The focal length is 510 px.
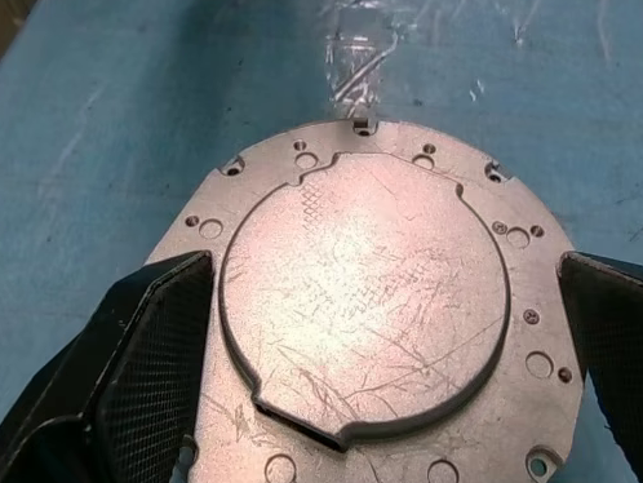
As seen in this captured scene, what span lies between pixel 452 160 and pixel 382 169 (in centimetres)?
1.9

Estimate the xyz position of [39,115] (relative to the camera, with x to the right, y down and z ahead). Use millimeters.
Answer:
(-99, -44, 178)

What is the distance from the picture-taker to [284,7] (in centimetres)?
20.4

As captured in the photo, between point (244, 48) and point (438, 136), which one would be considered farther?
point (244, 48)

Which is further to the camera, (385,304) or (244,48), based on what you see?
(244,48)

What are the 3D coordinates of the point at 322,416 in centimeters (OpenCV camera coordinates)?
(0.0, 2.7, 8.0)

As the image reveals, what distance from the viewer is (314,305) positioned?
90 millimetres

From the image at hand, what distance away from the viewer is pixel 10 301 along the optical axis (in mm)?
144

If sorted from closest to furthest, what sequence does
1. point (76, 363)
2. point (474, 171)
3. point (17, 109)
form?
point (76, 363) < point (474, 171) < point (17, 109)

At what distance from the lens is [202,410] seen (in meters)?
0.09

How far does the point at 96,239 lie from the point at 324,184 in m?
0.09

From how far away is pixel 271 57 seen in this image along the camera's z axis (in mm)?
190

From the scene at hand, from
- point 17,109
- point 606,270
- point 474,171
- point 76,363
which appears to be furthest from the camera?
point 17,109

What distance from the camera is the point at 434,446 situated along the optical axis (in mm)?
81

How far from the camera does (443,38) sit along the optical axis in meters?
0.20

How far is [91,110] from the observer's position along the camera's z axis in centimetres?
17.9

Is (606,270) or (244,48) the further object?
(244,48)

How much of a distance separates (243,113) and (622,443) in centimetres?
14.4

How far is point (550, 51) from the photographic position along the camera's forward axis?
19.2 cm

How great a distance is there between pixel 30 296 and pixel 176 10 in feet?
0.41

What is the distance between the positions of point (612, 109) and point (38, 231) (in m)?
0.19

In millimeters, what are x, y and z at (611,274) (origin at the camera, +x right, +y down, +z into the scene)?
(48, 5, 84)

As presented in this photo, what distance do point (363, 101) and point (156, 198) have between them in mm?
78
